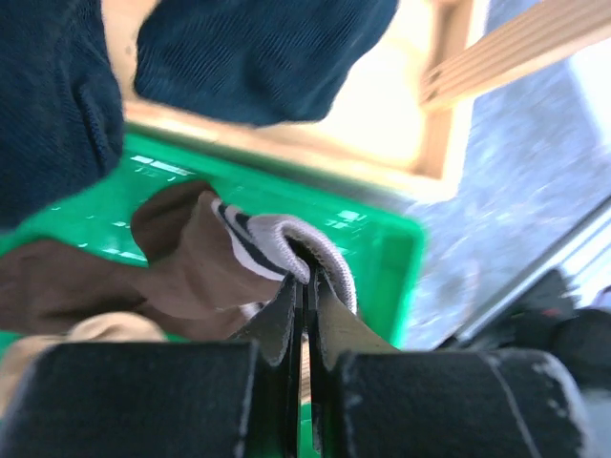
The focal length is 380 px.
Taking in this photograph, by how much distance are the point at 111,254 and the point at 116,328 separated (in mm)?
68

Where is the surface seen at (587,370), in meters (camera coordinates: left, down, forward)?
(-0.259, 0.131, 0.345)

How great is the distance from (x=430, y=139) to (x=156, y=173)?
0.285 metres

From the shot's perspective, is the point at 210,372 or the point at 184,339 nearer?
the point at 210,372

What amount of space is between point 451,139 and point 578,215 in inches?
10.47

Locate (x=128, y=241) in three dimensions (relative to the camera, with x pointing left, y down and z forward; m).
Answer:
(0.164, 0.010, 0.334)

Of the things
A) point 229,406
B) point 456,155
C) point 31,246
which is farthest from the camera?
point 456,155

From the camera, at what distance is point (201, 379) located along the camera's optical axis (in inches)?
1.26

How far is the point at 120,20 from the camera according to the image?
12.74 inches

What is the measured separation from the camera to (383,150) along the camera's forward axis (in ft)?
1.324

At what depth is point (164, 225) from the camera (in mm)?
326

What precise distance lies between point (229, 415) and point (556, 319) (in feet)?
1.551

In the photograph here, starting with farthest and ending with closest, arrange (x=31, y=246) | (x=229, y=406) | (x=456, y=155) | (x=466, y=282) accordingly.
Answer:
(x=466, y=282) → (x=456, y=155) → (x=31, y=246) → (x=229, y=406)

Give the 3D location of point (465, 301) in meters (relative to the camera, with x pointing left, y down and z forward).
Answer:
(-0.188, 0.086, 0.452)

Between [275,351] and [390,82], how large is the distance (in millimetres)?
392

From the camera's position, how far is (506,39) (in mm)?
306

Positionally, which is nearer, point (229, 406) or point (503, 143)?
point (229, 406)

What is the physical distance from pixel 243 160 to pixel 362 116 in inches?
5.48

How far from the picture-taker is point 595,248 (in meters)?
0.515

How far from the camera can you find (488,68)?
32.1cm

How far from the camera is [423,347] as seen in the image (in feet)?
1.431

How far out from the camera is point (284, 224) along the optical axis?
129mm

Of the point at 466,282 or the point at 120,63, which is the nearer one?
the point at 120,63

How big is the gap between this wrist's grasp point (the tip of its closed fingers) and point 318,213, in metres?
0.239

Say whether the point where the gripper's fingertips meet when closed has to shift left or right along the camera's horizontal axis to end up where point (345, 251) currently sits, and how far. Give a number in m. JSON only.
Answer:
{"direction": "right", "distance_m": 0.038}

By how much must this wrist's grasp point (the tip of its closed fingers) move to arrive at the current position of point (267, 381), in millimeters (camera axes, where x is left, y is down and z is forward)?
(3, -1, -106)

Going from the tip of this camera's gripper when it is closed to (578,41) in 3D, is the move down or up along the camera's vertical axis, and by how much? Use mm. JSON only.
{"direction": "up", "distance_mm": 145}
